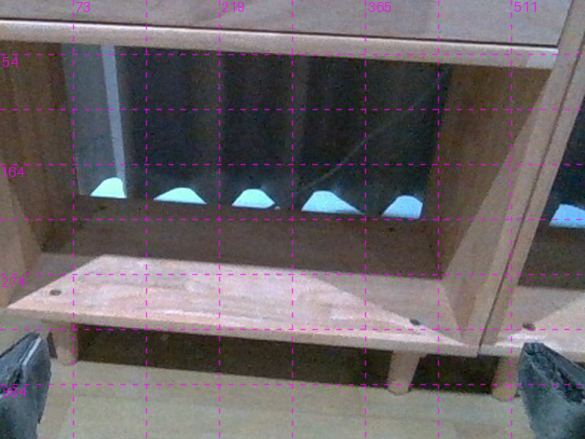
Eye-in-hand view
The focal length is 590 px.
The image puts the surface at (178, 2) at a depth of 51.1 cm.
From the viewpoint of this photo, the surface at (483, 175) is 71.7 cm away.
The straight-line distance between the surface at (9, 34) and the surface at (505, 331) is 64.9 cm.
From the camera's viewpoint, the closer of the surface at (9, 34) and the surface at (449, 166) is the surface at (9, 34).
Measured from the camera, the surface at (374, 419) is 79.4 cm away.
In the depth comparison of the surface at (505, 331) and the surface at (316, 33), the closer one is the surface at (316, 33).
